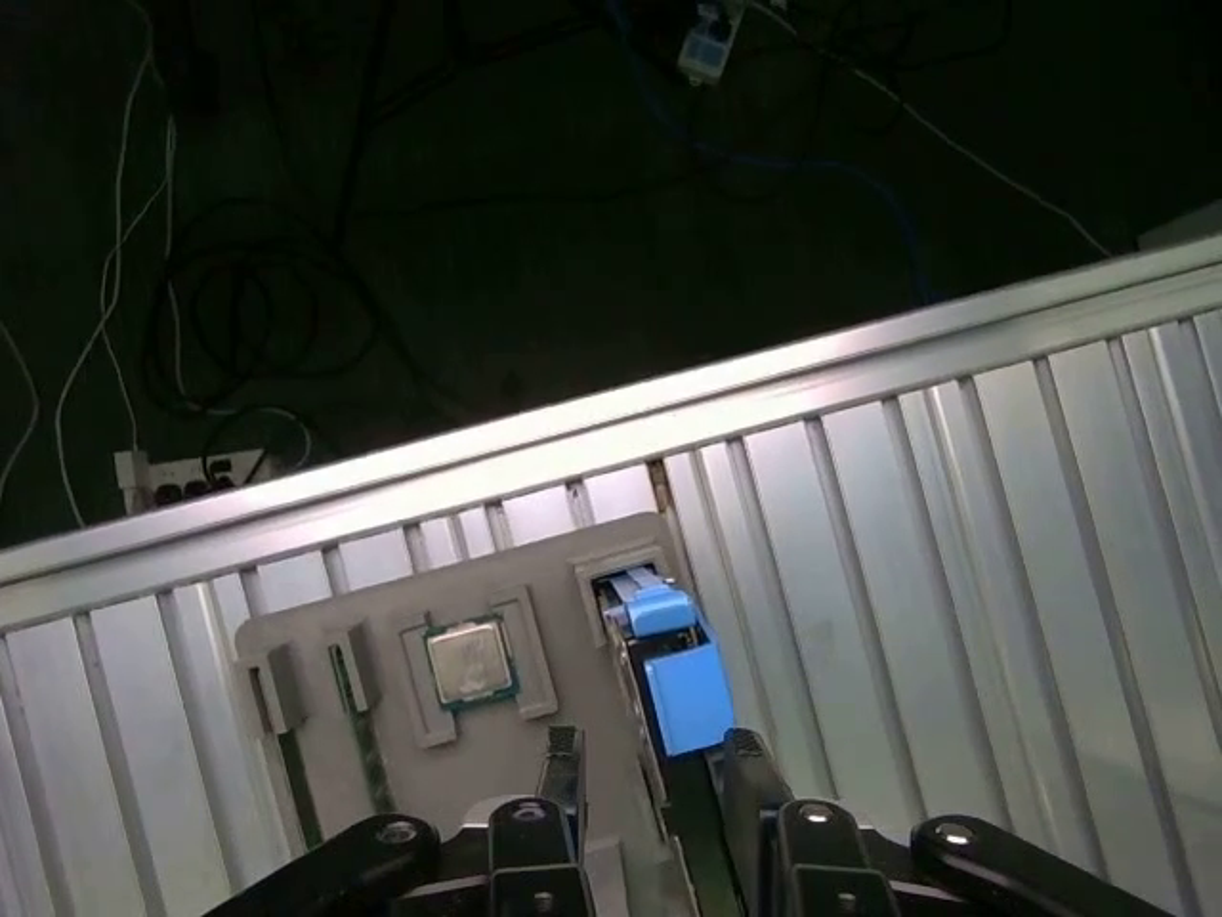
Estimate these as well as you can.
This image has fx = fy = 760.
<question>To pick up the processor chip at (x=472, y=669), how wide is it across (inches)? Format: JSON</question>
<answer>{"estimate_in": 1.3}</answer>
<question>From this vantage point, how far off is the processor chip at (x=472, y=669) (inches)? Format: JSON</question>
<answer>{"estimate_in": 13.3}</answer>
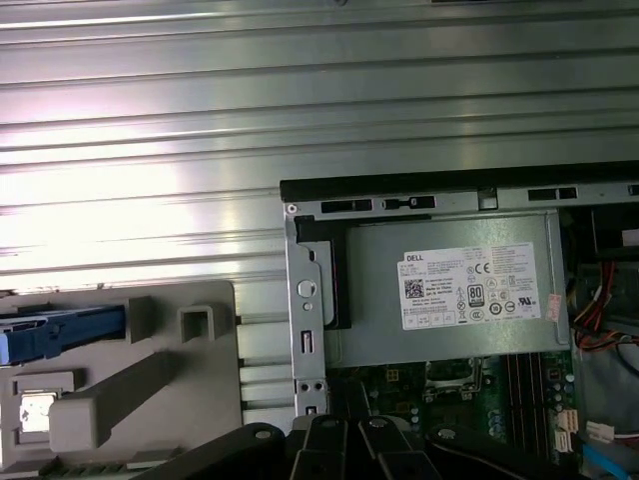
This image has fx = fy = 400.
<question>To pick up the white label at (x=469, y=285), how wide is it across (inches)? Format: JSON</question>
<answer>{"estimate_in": 1.6}</answer>
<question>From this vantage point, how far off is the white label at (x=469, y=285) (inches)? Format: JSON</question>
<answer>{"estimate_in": 8.6}</answer>
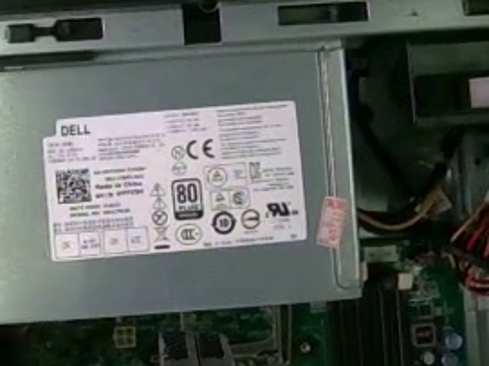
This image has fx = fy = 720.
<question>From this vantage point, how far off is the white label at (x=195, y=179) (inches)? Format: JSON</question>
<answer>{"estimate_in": 8.5}</answer>
